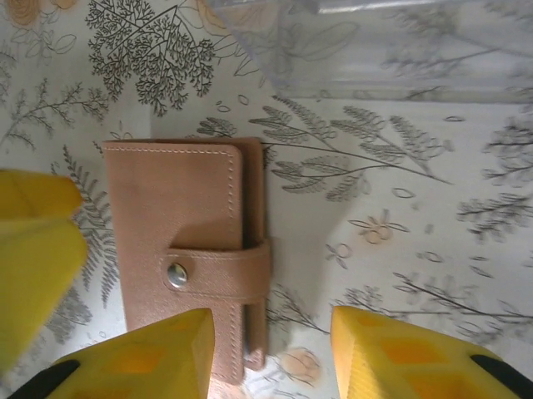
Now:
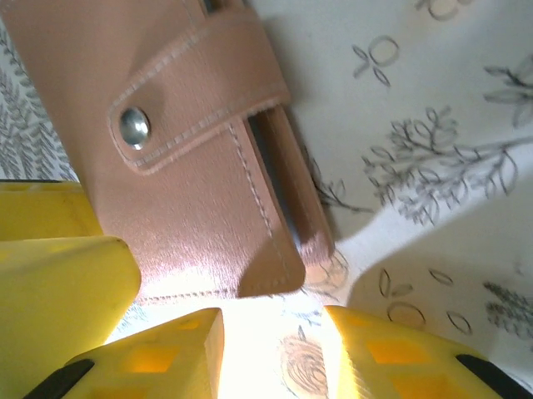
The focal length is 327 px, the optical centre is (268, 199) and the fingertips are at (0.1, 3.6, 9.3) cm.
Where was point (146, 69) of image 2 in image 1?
[195, 252]
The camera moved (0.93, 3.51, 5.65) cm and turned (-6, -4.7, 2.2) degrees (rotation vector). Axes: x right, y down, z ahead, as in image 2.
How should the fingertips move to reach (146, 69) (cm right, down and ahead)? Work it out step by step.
Match in image 1: (195, 252)
Lens distortion: small
Without the rotation = (195, 252) rotated by (6, 4.7, -2.2) degrees = (225, 219)
Shift in y = 219 - 69 = 150 px
Pixels from centre = 219 - 199 = 20 px
Depth = (focal length * move down - pixels from centre * move ahead) / shift = (327 * 3.51 - 20 * 5.65) / 150 = (1147.77 - 113) / 150 = 1034.77 / 150 = 6.9 cm
Right of the camera = (x - centre x) * depth / focal length = (146 - 268) * 6.9 / 327 = -2.6 cm
Down from the camera = (y - centre y) * depth / focal length = (69 - 199) * 6.9 / 327 = -2.7 cm
Offset = (right, down, depth) - fingertips = (-2.6, -2.7, 6.9) - (0.1, 3.6, 9.3) = (-2.7, -6.3, -2.4) cm
Would the fingertips close on that exact spot? no
